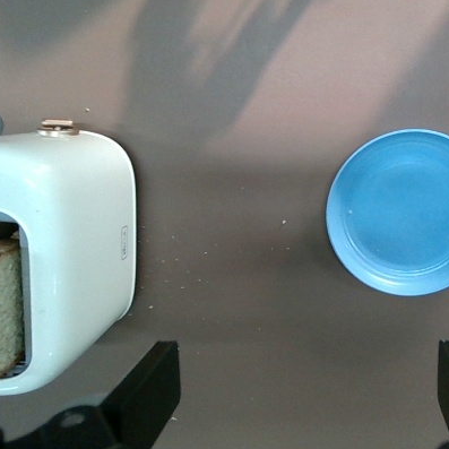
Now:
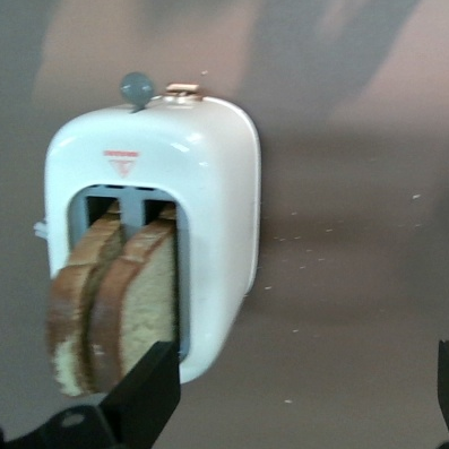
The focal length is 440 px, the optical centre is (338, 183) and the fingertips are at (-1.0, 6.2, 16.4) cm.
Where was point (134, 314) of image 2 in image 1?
out of view
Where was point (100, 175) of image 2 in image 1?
out of view
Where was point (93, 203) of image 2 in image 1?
out of view
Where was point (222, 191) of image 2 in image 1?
[63, 215]
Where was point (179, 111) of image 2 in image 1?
[34, 144]
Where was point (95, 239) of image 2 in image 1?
out of view
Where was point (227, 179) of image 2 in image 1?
[73, 204]
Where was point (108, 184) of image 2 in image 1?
out of view
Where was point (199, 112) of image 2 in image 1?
[56, 145]
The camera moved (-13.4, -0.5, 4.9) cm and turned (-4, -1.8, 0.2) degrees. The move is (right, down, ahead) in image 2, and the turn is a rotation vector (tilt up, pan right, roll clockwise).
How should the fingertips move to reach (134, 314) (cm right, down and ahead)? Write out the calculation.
Match in image 1: out of view, so can't triangulate
Depth by eye ≈ 27.9 cm
Right of the camera ≈ -13.1 cm
Down from the camera ≈ 8.4 cm
From the fingertips = (right, down, depth) - fingertips = (-13.1, 8.4, 27.9) - (-1.0, 6.2, 16.4) = (-12.1, 2.2, 11.5) cm
Between the fingers? no
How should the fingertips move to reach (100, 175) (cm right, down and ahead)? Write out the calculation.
Match in image 1: out of view, so can't triangulate
Depth by eye ≈ 30.8 cm
Right of the camera ≈ -16.9 cm
Down from the camera ≈ -0.5 cm
From the fingertips = (right, down, depth) - fingertips = (-16.9, -0.5, 30.8) - (-1.0, 6.2, 16.4) = (-15.9, -6.7, 14.4) cm
Between the fingers? no
